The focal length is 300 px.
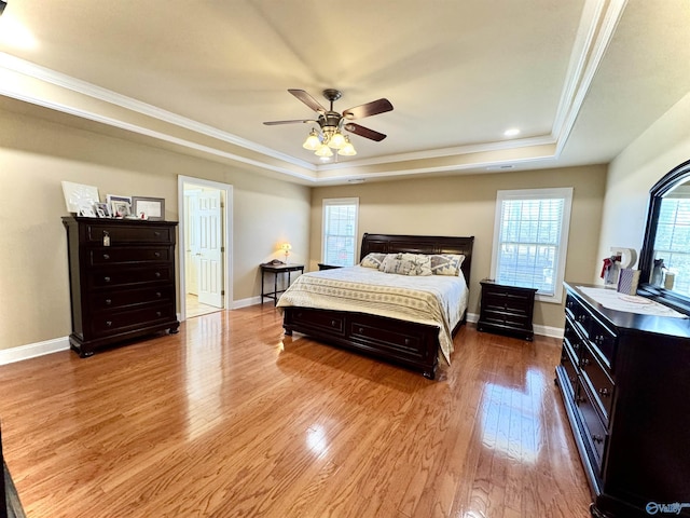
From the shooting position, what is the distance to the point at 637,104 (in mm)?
2273

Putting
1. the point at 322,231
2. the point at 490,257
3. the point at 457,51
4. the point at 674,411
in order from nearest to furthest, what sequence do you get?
the point at 674,411, the point at 457,51, the point at 490,257, the point at 322,231

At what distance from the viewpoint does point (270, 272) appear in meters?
5.86

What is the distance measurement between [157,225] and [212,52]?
2.24 m

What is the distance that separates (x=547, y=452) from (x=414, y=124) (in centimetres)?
339

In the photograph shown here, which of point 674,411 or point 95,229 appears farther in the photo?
point 95,229

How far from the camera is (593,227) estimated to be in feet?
13.5

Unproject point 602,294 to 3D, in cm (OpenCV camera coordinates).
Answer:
(204, 28, 237)

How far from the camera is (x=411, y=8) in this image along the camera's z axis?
6.00ft

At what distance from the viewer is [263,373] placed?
2984 mm

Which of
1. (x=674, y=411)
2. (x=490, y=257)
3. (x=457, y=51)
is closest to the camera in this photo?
(x=674, y=411)

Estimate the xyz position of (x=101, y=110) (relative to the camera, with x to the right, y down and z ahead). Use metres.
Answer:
(-2.48, -1.51, 3.05)

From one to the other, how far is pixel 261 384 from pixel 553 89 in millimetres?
3749

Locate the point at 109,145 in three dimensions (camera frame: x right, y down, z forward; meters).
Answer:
(-2.84, -1.37, 3.61)

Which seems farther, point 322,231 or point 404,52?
point 322,231

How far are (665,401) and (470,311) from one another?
3.59 meters

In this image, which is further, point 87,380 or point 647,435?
point 87,380

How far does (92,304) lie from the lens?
3.22 metres

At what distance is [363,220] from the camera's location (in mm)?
6070

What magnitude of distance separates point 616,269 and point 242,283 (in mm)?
5165

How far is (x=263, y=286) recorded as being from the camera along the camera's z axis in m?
5.86

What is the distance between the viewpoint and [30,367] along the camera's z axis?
2.93 m

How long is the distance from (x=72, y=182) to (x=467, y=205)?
5.32 meters
